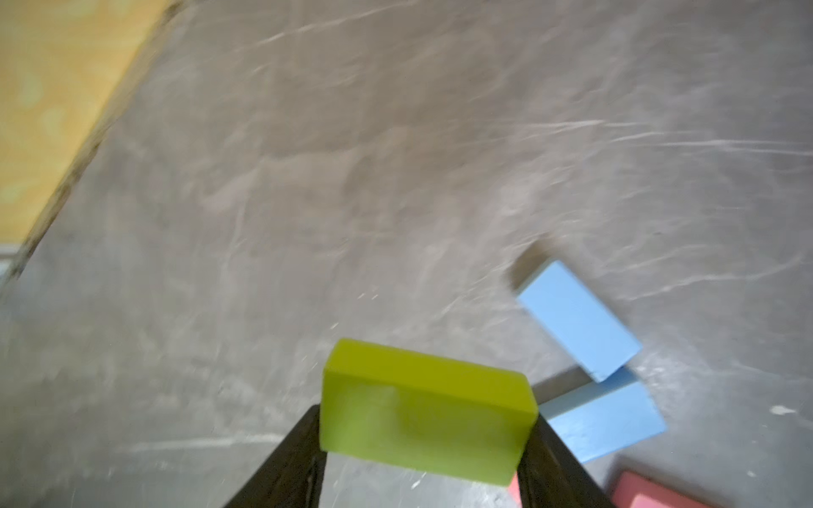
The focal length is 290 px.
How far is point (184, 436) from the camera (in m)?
0.24
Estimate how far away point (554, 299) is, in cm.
15.5
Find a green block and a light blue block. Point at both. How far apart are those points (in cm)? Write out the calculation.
Green block: pixel (419, 411), depth ≈ 7.5 cm
Light blue block: pixel (599, 343), depth ≈ 15.2 cm
Difference across the image ≈ 9.7 cm
Depth difference = 15.2 − 7.5 = 7.7 cm
Total distance = √(difference across the image² + depth difference²) = √(9.7² + 7.7²) = 12.4 cm
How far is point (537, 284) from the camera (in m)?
0.16
